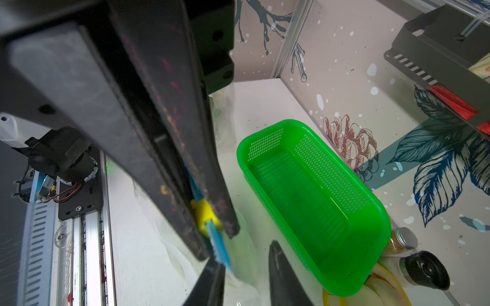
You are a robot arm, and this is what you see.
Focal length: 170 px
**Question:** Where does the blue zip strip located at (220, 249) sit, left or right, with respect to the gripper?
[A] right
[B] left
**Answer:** B

